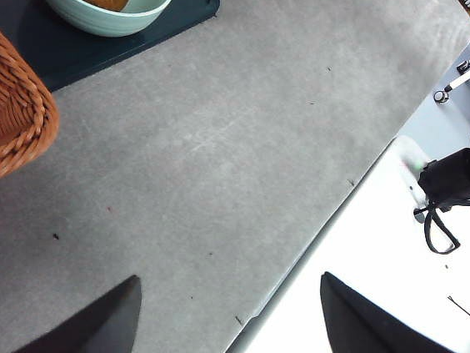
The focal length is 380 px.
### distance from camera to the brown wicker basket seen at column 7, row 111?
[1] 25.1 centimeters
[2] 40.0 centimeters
[1] 25.1 centimeters

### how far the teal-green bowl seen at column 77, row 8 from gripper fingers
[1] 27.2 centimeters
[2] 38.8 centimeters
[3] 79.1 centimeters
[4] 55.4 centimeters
[1] 27.2 centimeters

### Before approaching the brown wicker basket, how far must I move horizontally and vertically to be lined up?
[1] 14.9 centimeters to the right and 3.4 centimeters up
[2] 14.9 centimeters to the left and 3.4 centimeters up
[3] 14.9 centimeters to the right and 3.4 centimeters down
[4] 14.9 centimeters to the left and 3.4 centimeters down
[2] 14.9 centimeters to the left and 3.4 centimeters up

